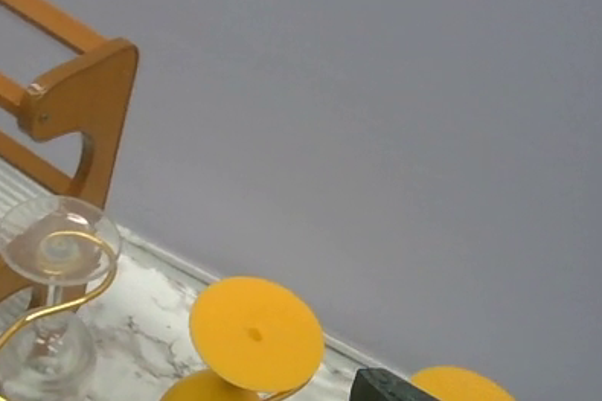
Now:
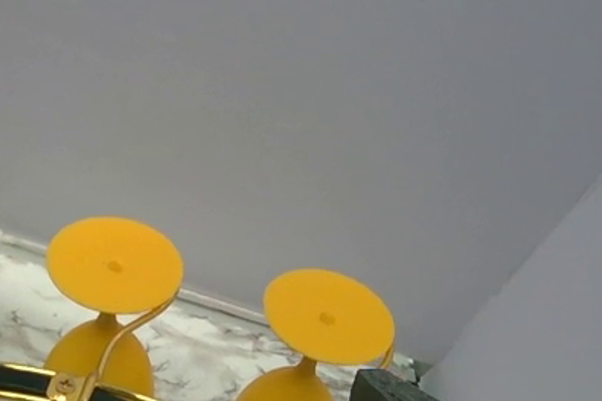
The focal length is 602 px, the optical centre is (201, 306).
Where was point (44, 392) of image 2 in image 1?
out of view
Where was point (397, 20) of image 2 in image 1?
[594, 92]
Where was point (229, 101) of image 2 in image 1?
[386, 147]
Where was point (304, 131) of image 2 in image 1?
[460, 190]
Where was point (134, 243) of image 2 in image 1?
[278, 311]
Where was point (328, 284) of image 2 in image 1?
[472, 387]
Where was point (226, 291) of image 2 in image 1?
[341, 330]
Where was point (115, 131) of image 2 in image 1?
[261, 157]
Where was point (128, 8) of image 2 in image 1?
[301, 40]
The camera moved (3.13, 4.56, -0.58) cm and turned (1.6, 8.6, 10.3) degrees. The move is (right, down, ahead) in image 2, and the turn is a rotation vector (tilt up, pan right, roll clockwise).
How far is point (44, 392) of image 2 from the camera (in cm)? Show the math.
In image 1: out of view, so can't triangulate
Estimated depth ≈ 24.3 cm
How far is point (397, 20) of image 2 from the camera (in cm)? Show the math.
In image 1: (594, 92)
Lens distortion: too large to triangulate
Estimated depth ≈ 49.8 cm
